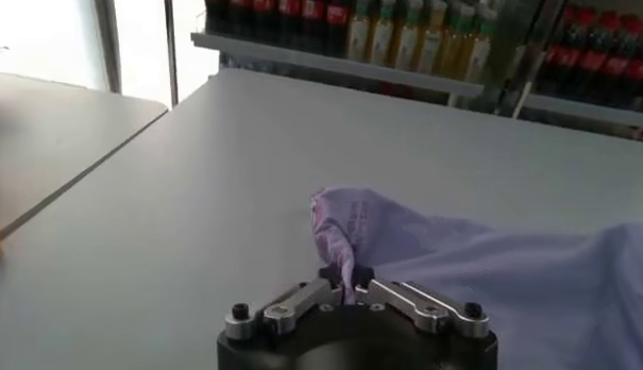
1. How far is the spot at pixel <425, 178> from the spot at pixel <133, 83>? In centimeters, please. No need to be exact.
~187 cm
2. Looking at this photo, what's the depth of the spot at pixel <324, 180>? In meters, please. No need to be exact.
~0.34 m
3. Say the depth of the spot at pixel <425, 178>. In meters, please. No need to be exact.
~0.38 m
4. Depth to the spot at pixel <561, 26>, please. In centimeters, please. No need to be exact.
~98 cm
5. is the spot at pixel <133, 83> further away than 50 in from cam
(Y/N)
Y
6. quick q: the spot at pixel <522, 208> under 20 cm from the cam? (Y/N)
N
